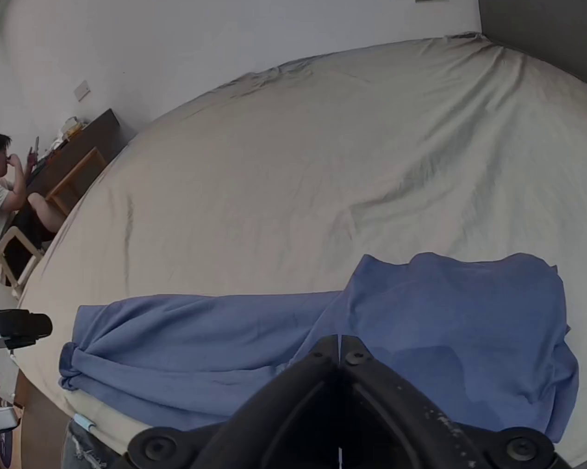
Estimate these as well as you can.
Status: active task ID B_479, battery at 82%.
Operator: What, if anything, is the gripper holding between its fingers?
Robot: Nothing; its fingers are closed and empty.
Operator: what is distance of point (459, 31) to the camera
Robot: 0.869 meters
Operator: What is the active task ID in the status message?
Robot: The active task ID is B_479.
Operator: Give me the range from the camera to the beige sheet near (333, 167).
Robot: 0.397 meters
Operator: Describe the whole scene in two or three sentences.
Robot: A blue garment lies spread out on a bed covered with a pale beige sheet, with dark gripper fingers in the foreground. A plain light wall rises behind the bed. At the left edge, a person sits near a dark wooden desk.
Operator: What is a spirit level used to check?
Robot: A spirit level is used to check whether a surface is perfectly horizontal or vertical.
Operator: What's the camera depth reading for point (196, 184)?
Robot: 0.529 meters
